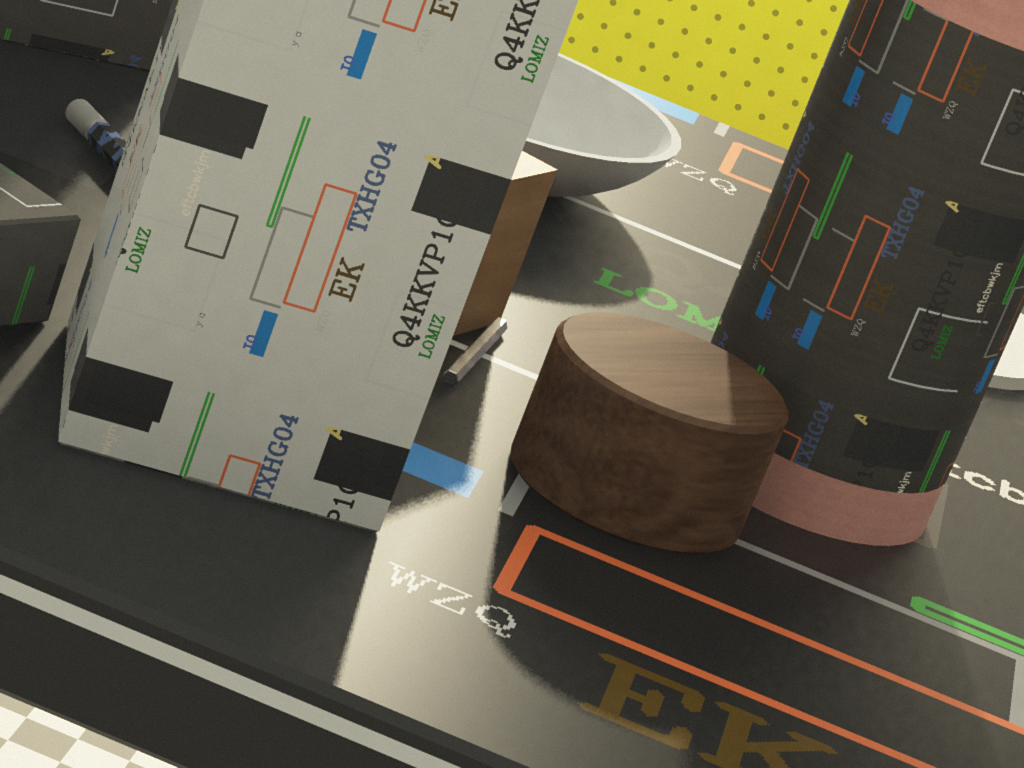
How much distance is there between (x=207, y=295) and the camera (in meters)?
0.678

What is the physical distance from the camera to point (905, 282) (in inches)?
30.31

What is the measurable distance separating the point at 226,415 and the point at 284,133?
6.4cm

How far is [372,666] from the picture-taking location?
2.119ft

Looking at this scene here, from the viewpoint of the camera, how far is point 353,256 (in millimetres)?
677

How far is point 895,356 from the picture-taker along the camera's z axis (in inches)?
30.58

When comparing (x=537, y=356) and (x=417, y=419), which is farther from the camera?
(x=537, y=356)

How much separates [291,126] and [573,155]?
0.267 meters

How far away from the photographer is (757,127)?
9.971 feet

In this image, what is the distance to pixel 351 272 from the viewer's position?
2.227 ft

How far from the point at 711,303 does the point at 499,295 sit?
0.337 ft

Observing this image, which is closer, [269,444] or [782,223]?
[269,444]

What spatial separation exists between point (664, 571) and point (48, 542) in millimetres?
158

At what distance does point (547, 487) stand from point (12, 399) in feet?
0.418

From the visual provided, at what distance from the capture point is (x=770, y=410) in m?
0.758

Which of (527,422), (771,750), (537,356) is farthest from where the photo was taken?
(537,356)

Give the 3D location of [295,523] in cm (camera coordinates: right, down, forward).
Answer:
(-4.6, 3.0, 69.4)

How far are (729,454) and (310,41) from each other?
0.150 m

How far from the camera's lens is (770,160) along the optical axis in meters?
1.084

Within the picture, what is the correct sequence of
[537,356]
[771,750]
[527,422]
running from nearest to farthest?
[771,750], [527,422], [537,356]

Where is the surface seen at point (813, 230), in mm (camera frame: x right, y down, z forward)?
(72, -37, 777)

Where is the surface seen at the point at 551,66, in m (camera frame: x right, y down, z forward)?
(0.008, -0.065, 0.665)
